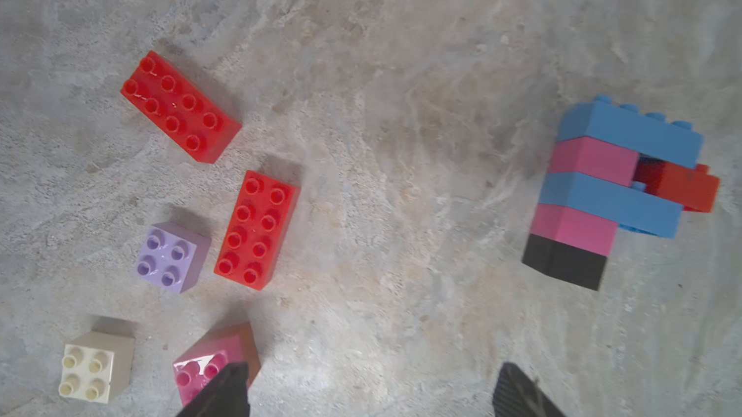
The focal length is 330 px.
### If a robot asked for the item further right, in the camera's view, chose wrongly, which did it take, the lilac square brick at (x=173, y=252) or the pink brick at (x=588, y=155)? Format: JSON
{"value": "the lilac square brick"}

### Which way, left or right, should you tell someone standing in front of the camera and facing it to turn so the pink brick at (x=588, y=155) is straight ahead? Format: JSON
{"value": "left"}

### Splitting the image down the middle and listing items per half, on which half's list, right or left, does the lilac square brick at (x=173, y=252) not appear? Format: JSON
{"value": "right"}

